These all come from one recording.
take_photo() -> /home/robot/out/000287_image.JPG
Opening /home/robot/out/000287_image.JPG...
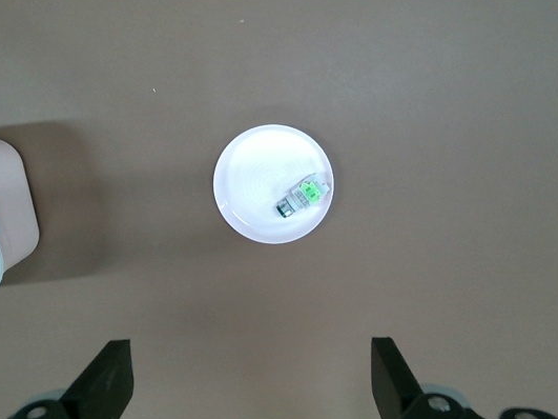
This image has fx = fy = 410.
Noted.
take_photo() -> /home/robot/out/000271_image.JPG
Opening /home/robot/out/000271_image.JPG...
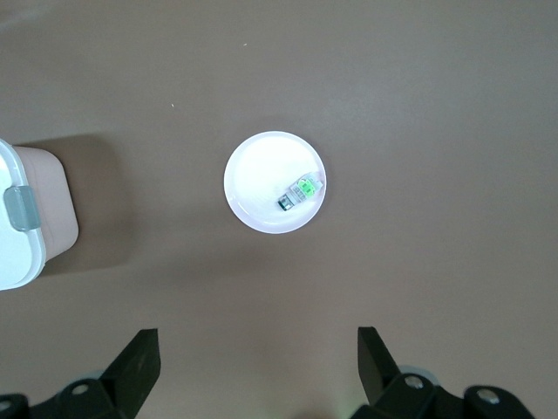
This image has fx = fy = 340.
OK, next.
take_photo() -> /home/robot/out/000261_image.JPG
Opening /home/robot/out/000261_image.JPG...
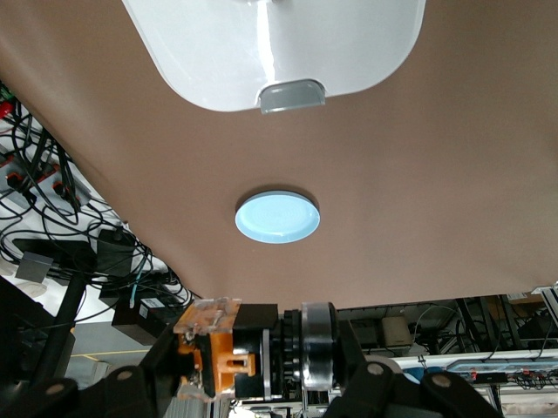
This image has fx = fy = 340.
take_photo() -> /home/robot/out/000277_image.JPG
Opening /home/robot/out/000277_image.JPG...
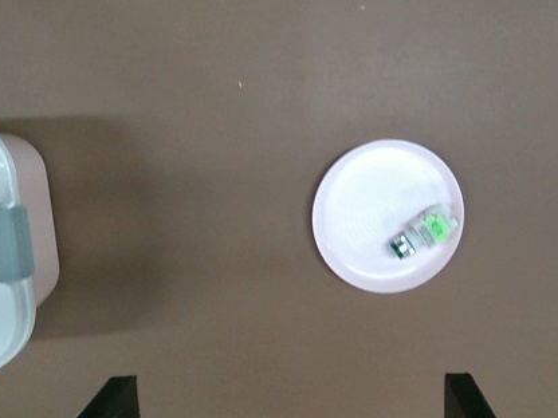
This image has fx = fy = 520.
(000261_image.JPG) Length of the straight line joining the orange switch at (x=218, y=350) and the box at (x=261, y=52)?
25.9 centimeters.
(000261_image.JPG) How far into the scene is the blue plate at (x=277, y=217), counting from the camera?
76.5 centimeters.
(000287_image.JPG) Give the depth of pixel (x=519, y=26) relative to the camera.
58.2 centimeters.
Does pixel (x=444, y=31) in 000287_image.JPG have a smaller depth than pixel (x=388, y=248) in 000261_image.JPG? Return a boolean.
True
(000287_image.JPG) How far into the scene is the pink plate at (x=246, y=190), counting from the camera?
63.8 centimeters.
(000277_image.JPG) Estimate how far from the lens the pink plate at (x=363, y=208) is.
62.1 centimeters.
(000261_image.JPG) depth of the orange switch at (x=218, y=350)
12.6 centimeters.
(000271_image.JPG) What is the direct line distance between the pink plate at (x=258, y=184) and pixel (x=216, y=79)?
20.0 centimeters.
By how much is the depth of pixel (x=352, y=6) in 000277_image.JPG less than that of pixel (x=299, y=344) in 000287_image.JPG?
10.6 centimeters.
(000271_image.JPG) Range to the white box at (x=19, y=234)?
49.6 centimeters.
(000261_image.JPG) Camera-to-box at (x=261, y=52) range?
29.8 centimeters.
